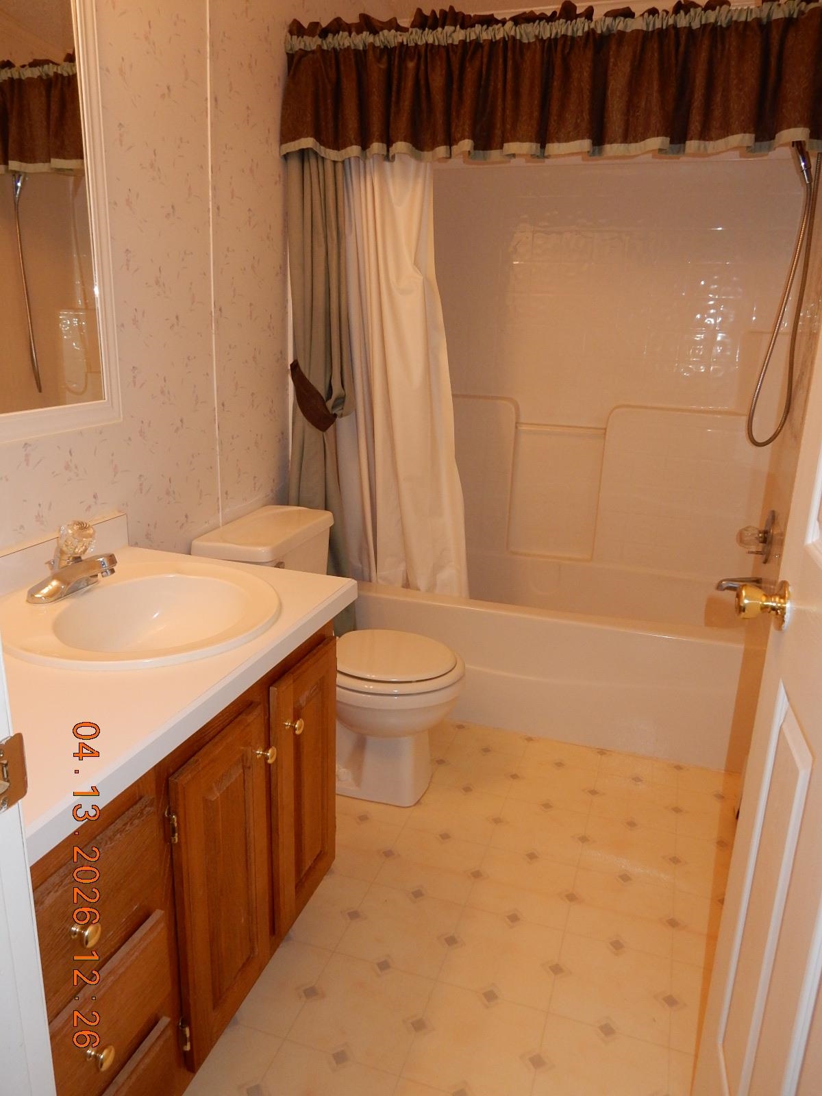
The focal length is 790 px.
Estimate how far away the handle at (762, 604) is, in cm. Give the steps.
Edge pixels: (735, 606), (790, 606)
True span ≈ 7.8 cm
Span in the image = 790 - 735 = 55 px
Depth = focal length × true span / span in the image = 790 × 7.8 / 55 = 112.0 cm
